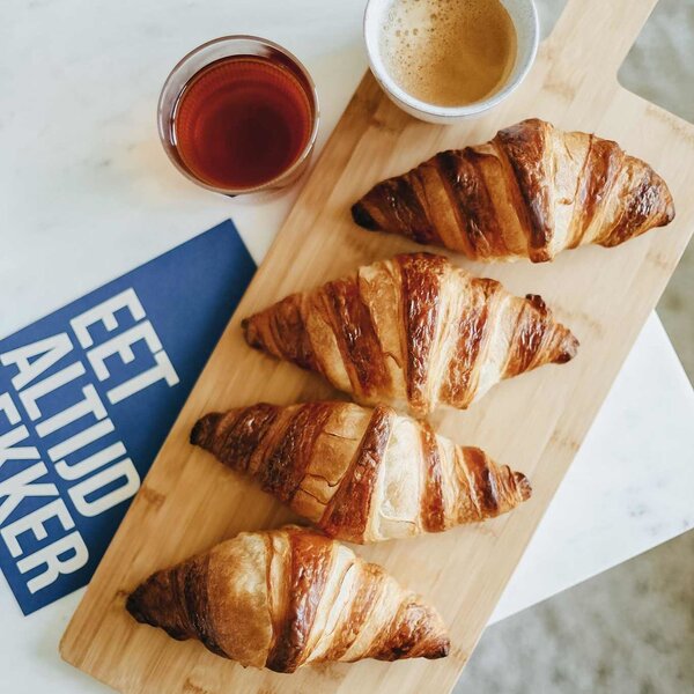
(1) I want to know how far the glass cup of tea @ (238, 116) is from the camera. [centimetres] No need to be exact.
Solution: Around 55 cm
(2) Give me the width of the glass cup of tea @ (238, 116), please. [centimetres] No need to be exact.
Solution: Around 7 cm
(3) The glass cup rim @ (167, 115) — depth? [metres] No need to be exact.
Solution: Around 0.54 m
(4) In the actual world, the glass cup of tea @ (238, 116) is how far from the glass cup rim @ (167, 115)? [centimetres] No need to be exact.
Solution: Around 3 cm
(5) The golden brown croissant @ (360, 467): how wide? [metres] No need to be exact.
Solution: Around 0.06 m
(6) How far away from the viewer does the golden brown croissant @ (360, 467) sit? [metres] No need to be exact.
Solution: Around 0.51 m
